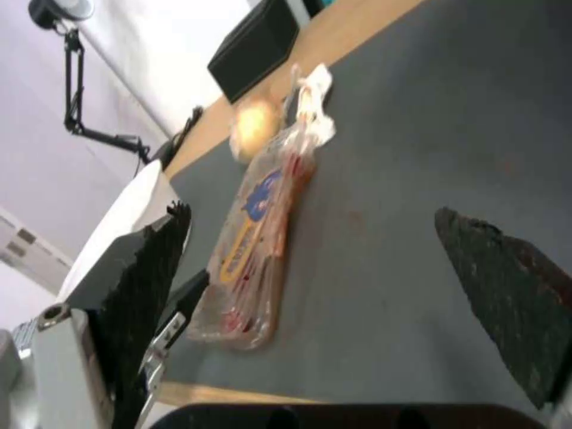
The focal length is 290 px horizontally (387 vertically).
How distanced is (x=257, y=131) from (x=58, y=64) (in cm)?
94.7

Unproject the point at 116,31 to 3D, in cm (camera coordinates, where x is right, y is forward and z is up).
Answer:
(-53.5, 90.4, 42.9)

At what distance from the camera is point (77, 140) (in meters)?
1.047

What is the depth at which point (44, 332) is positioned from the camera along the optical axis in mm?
63

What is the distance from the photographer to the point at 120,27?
2.923ft

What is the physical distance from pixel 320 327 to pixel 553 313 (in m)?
0.173

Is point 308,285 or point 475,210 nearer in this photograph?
point 475,210

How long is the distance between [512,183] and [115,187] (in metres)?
1.250

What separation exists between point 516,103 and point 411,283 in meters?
0.134

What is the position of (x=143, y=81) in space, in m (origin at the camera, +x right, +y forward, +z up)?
(-0.495, 0.996, 0.343)

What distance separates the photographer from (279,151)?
0.358m

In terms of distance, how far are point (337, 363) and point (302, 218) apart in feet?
0.446

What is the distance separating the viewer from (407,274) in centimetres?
20.5

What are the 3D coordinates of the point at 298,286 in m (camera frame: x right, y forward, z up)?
(0.011, 0.269, -0.051)

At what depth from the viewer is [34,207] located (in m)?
0.956

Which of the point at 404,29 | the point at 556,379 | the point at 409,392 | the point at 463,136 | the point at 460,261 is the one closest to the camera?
the point at 556,379

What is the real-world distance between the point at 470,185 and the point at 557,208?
50 mm

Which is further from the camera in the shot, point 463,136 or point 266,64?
point 266,64

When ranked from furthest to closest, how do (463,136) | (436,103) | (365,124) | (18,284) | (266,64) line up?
(18,284)
(266,64)
(365,124)
(436,103)
(463,136)

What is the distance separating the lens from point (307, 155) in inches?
13.46

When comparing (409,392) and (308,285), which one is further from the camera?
(308,285)

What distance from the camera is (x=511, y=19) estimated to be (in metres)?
0.265

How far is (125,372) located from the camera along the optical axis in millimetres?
76
